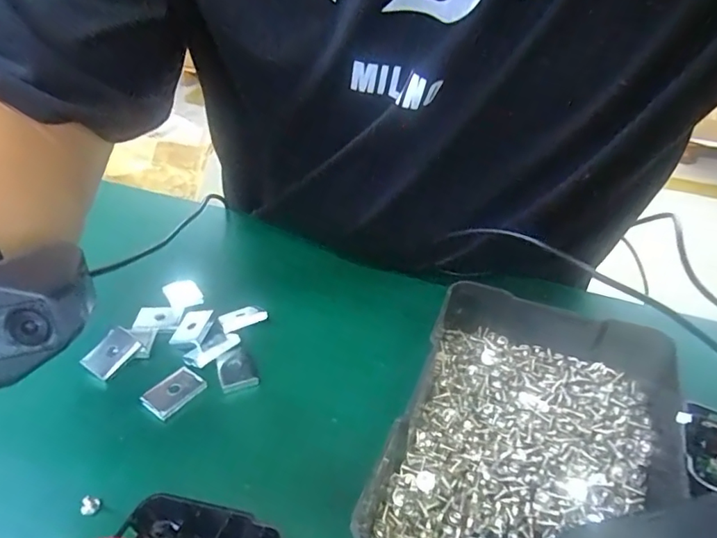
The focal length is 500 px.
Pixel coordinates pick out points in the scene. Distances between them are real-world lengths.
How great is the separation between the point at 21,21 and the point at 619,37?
0.249m

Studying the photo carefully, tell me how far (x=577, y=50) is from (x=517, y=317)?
5.56 inches

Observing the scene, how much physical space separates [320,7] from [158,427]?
0.218 metres

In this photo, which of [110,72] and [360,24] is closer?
[360,24]

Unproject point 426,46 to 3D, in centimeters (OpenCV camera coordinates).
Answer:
(3.0, -9.8, 21.7)

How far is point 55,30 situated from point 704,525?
29.8 centimetres

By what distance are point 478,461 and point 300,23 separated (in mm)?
218

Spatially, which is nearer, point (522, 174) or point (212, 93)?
point (522, 174)

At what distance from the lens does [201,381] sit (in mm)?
272

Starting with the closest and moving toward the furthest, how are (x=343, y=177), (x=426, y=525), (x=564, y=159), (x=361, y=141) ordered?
(x=426, y=525) → (x=564, y=159) → (x=361, y=141) → (x=343, y=177)

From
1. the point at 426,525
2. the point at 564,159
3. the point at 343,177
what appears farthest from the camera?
the point at 343,177

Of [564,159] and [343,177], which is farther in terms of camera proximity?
[343,177]

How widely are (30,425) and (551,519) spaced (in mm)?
240

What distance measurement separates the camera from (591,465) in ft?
0.729

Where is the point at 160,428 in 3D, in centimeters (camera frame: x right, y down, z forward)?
(-10.2, 8.2, 25.6)

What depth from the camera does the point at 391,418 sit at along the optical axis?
258 mm

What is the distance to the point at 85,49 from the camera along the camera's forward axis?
0.750 ft

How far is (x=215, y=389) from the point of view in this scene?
0.889ft

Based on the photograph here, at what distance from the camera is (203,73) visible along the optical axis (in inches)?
11.46

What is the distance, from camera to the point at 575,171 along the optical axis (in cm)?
24.1

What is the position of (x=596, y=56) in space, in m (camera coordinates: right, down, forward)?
(0.096, -0.086, 0.201)

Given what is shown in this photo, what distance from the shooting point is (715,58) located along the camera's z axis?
18.9cm

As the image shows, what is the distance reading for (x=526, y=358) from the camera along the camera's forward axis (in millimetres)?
273
